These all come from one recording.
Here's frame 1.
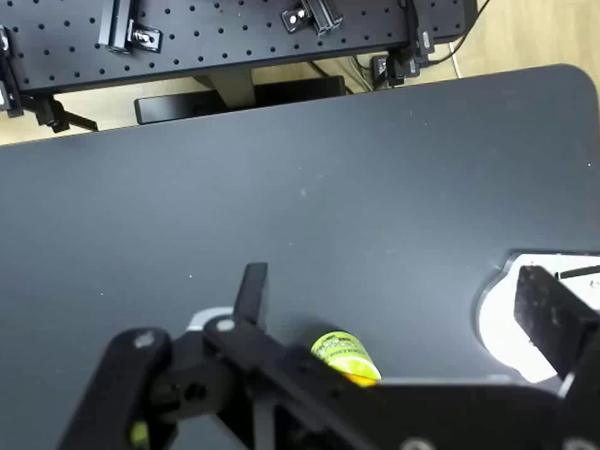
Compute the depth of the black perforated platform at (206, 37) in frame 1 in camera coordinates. About 22.1 inches
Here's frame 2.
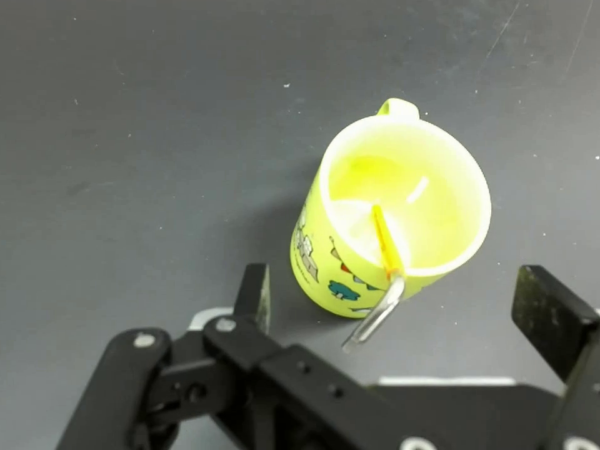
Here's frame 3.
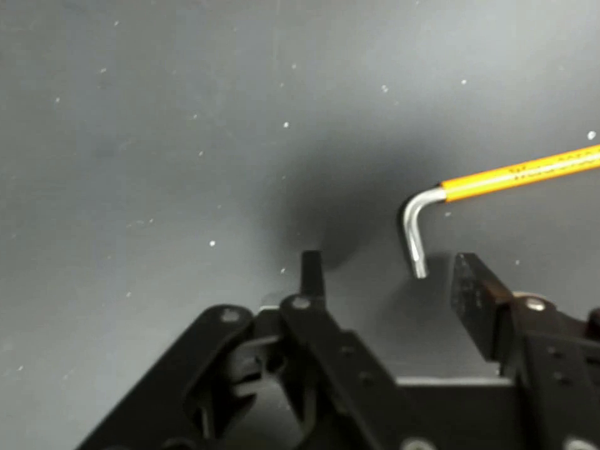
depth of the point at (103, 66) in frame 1 About 22.1 inches
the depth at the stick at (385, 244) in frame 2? About 8.1 inches
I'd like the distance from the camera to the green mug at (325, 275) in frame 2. About 9.5 inches
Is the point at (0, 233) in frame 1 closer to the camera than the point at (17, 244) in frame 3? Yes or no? No
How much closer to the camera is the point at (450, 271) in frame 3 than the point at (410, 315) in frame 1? 18.6 inches
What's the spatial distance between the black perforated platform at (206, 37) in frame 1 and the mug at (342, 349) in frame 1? About 16.5 inches
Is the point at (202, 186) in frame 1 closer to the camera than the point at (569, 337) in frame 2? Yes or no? No
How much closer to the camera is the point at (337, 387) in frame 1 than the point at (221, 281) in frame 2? 7.9 inches
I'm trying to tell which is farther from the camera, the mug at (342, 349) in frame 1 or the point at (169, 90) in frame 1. The point at (169, 90) in frame 1
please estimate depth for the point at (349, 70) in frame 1 About 51.1 inches
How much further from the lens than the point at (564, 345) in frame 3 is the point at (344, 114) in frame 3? About 3.2 inches
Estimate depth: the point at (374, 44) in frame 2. About 15.3 inches
